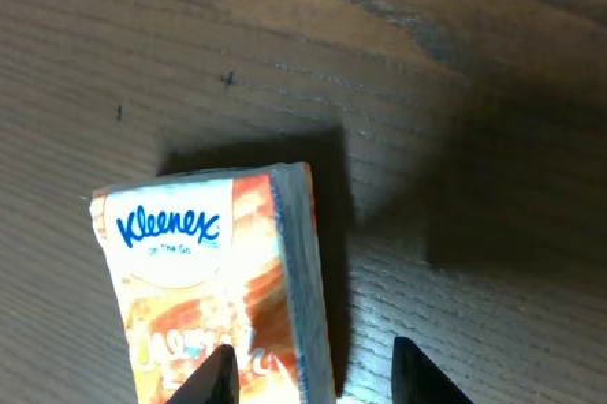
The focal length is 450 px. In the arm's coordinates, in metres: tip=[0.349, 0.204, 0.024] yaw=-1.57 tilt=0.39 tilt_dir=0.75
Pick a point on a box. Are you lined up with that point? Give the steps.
Box: at (207, 236)
Going straight down, the gripper lands at: (315, 362)
Gap right in the picture: about -0.023 m
Gap up in the picture: about 0.030 m
Picture right, in the arm's axes = (cos(yaw), sin(yaw)) = (cos(-1.57), sin(-1.57)) = (0.001, -1.000)
Picture up, in the arm's axes = (-sin(yaw), cos(yaw)) = (1.000, 0.001)
Move = gap right * picture right + gap up * picture up = -0.023 * (0.001, -1.000) + 0.030 * (1.000, 0.001) = (0.030, 0.023) m
Goal = tip + move = (0.349, 0.204) + (0.030, 0.023) = (0.379, 0.227) m
Length of the move = sqrt(0.030^2 + 0.023^2) = 0.038 m
Lined up (within 0.02 m)? 0.038 >= 0.02, so no
